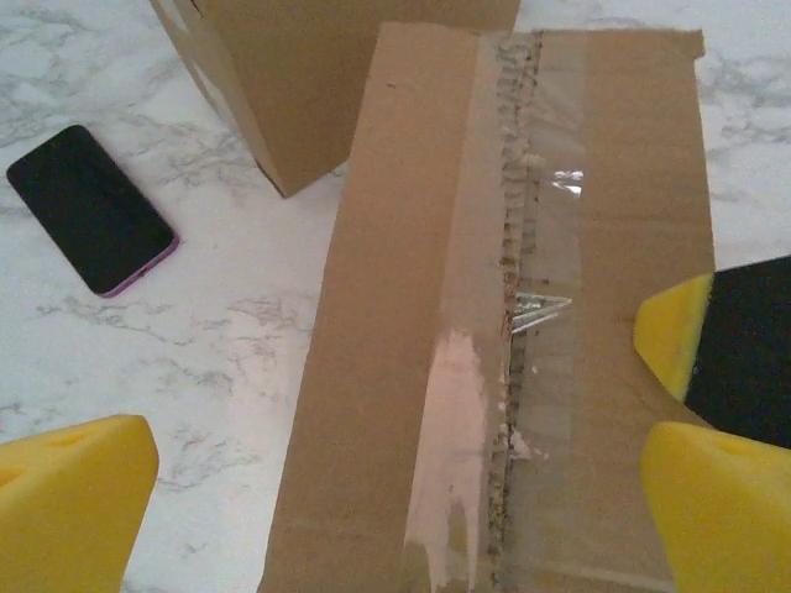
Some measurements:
L/R offset from the fingertips to the black phone ... 23.3 cm to the left
the black phone ahead of fingertips along the tool axis ... 27.4 cm
